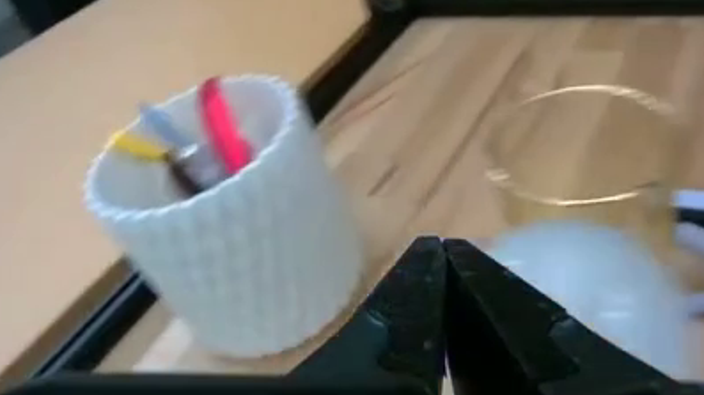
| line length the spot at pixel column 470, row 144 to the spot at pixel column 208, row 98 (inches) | 7.8 |
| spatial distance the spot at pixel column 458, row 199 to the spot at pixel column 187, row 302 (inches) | 7.2 |
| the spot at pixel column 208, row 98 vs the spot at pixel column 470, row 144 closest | spot at pixel column 208, row 98 |
